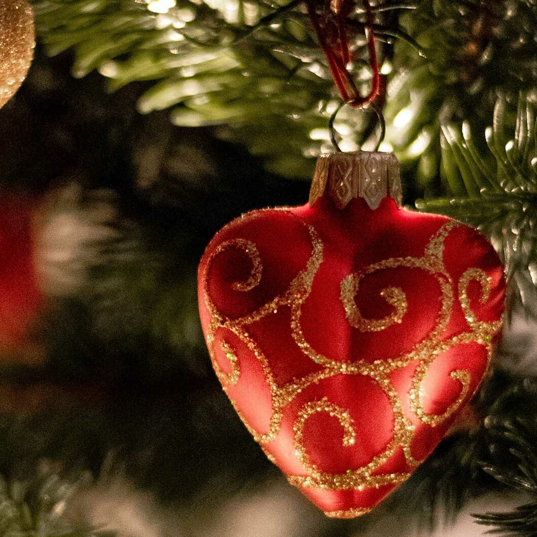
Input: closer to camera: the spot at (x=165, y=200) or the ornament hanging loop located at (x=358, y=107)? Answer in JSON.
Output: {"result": "ornament hanging loop located at (x=358, y=107)"}
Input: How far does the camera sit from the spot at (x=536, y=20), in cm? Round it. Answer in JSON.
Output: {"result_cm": 21}
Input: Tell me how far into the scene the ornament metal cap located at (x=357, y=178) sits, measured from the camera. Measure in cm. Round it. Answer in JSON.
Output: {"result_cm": 20}
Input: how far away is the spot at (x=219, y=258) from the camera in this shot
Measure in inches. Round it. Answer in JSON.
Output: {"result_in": 8}
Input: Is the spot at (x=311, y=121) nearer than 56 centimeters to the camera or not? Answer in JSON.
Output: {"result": true}
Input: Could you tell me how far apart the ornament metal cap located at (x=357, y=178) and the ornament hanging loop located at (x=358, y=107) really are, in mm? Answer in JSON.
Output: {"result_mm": 13}
